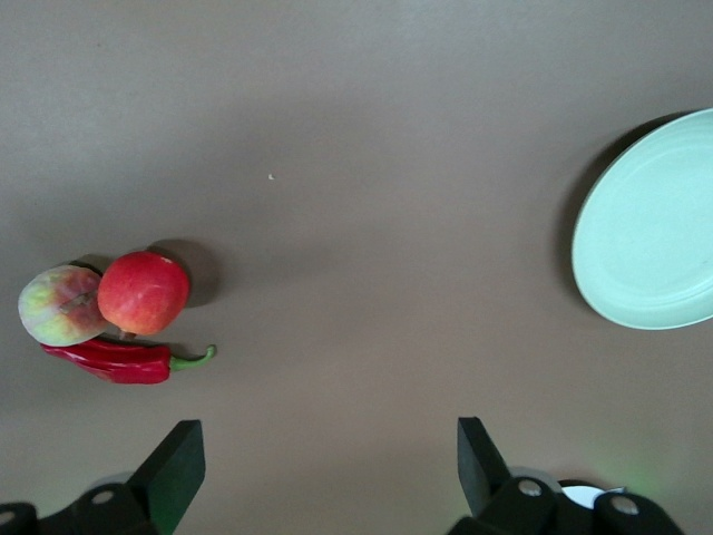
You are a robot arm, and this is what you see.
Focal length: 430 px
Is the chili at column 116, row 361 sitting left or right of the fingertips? Left
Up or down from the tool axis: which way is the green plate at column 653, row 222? Up
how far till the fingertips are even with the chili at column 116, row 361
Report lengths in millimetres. ~288 millimetres
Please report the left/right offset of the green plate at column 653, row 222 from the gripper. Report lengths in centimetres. Right 30.7 centimetres
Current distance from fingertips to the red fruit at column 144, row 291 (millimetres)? ~289 millimetres
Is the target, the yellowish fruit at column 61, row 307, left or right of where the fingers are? Left
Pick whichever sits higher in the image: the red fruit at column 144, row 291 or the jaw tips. The red fruit at column 144, row 291
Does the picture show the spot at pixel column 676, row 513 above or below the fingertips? Below
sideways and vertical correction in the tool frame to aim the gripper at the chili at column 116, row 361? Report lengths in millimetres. Left 245 millimetres, then down 72 millimetres
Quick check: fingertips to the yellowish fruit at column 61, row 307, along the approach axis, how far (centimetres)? ~23.2 centimetres
